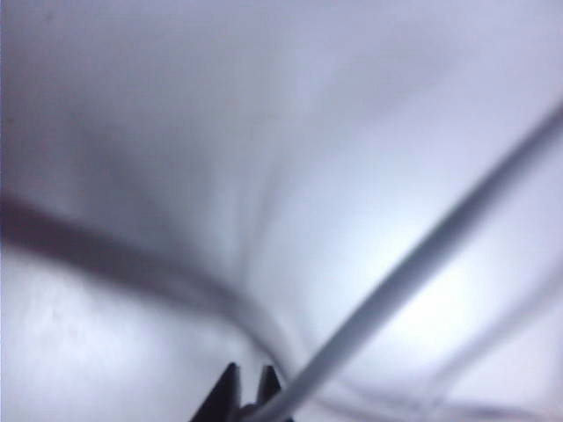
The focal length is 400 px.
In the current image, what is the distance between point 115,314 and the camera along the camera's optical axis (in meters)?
0.103

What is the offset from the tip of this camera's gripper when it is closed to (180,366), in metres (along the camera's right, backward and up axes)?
(-0.022, -0.020, -0.006)

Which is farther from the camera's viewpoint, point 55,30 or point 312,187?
point 312,187

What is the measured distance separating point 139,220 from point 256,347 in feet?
0.178

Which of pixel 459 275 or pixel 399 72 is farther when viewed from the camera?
pixel 459 275

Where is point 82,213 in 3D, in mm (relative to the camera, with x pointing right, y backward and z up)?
(-46, -90, 0)

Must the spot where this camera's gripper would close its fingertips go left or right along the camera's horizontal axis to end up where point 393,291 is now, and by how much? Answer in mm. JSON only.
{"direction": "right", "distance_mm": 42}

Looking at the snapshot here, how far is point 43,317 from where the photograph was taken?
9.9 centimetres

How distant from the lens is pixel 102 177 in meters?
0.088

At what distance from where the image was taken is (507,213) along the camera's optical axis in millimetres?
125

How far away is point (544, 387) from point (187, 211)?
18.2 cm

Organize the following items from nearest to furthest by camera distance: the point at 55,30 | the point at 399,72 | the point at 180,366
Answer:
the point at 55,30
the point at 399,72
the point at 180,366

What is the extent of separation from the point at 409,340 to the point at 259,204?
0.259ft

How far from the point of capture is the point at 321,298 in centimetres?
12.0

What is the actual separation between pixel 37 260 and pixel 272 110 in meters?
0.064

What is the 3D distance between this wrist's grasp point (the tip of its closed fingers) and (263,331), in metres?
0.025

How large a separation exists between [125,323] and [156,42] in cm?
7.0

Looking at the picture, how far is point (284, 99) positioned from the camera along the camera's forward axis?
0.292ft

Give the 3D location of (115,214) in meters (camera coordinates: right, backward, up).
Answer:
(-0.040, -0.092, 0.000)

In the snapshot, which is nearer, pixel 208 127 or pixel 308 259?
pixel 208 127

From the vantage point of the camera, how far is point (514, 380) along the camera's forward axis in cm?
17.0

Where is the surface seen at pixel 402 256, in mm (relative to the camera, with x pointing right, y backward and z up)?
(35, -122, -14)

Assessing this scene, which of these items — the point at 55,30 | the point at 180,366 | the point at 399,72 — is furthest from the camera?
the point at 180,366

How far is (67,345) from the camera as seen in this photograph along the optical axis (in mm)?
104

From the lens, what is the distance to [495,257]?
0.132 m

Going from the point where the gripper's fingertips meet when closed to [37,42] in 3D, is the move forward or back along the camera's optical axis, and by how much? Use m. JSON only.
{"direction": "back", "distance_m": 0.021}
